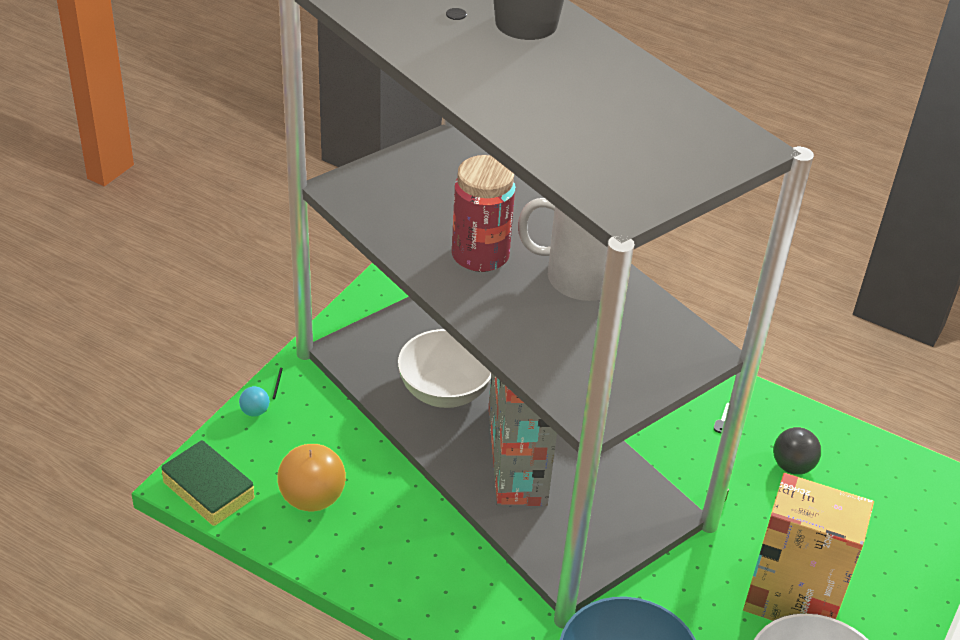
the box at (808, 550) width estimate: 0.09m.
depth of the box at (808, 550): 1.46m.
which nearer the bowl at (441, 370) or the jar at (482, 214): The jar.
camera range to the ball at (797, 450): 1.67m.
